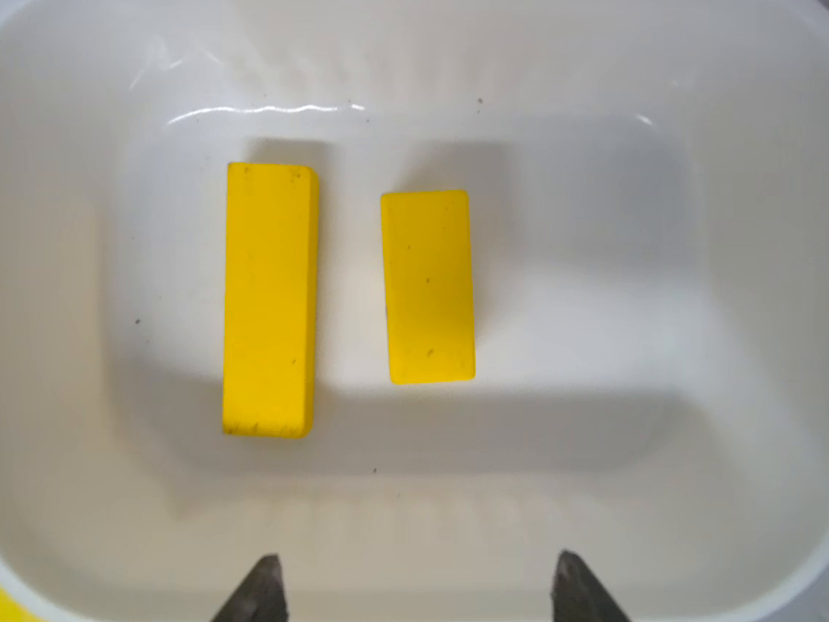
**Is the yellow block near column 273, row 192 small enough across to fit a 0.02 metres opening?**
No

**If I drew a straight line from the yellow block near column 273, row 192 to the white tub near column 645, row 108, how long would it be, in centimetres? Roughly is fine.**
13

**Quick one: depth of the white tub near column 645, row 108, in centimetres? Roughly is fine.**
17

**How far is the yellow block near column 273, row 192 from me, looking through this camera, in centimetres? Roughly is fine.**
17

